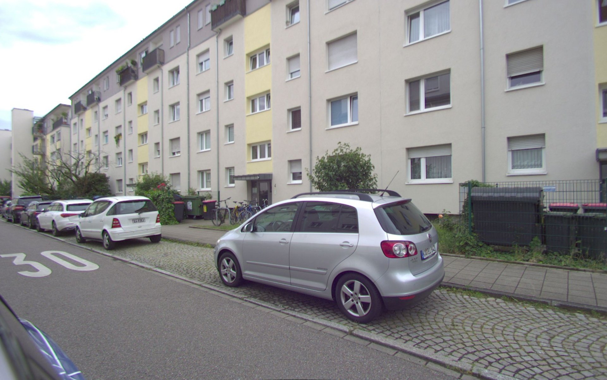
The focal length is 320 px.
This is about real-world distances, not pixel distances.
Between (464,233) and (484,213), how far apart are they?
57cm

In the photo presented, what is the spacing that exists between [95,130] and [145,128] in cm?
1420

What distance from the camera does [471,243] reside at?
22.0 ft

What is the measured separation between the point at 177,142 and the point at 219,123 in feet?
19.7

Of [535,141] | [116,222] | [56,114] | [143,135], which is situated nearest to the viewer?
[116,222]

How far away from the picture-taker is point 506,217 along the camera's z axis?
21.1 feet

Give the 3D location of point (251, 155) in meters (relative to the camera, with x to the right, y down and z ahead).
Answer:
(-2.91, -2.04, 19.49)

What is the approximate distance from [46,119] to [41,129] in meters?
1.97

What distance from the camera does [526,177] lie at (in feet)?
33.2

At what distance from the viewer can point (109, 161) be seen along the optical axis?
34.6 metres

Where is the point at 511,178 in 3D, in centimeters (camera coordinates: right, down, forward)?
(699, -35, 1036)

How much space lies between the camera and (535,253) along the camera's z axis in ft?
19.7

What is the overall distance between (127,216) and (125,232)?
46 cm

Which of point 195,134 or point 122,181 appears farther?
point 122,181

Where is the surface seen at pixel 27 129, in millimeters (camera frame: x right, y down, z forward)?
(-46899, -10044, 54576)

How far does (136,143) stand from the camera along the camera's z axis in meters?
30.0

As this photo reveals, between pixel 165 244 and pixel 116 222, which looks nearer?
pixel 116 222

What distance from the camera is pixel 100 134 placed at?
1449 inches

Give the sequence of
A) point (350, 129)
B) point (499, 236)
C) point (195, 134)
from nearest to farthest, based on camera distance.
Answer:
point (499, 236), point (350, 129), point (195, 134)

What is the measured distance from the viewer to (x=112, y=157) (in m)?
34.1

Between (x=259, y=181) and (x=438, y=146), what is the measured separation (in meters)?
10.4

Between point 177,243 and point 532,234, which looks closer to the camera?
point 532,234

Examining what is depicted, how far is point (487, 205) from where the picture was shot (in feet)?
21.9
